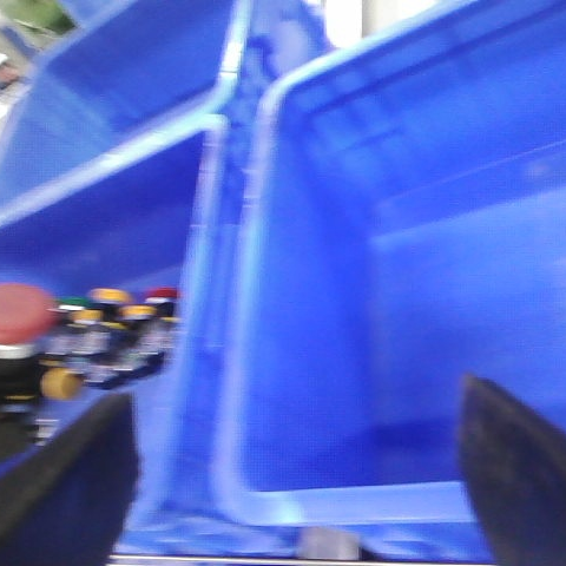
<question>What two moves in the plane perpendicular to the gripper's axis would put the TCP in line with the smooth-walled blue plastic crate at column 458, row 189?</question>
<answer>14.5 cm to the right; 3.7 cm down.</answer>
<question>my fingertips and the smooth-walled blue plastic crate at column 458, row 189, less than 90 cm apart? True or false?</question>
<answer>True.</answer>
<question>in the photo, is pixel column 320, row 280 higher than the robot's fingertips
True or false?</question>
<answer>True.</answer>
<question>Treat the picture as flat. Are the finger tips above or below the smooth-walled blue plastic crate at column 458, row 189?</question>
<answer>Below.</answer>
